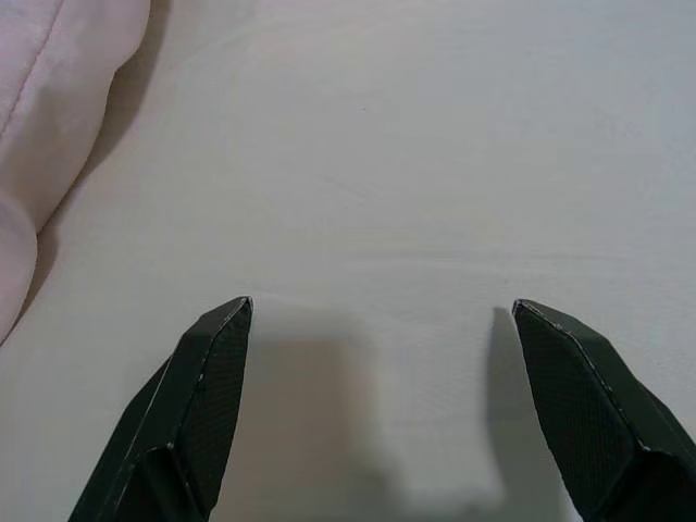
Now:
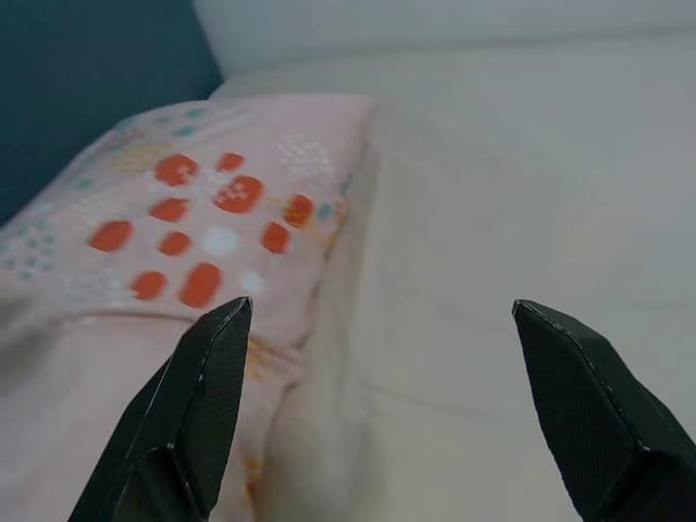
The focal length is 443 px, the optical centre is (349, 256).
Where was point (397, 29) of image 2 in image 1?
out of view
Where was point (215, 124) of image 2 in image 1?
out of view
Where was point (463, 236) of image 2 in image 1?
out of view
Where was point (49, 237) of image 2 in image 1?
out of view
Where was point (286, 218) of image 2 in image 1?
out of view
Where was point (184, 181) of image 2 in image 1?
out of view
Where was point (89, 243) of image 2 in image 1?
out of view
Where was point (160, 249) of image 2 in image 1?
out of view
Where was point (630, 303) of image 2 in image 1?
out of view
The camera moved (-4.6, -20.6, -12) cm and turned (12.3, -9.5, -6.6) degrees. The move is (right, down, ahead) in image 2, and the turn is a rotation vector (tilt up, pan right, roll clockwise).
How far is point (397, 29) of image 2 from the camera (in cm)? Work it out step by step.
In image 1: out of view, so can't triangulate
Depth by eye ≈ 80.0 cm
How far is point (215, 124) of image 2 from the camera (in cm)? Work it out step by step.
In image 1: out of view, so can't triangulate
Depth by eye ≈ 43.9 cm
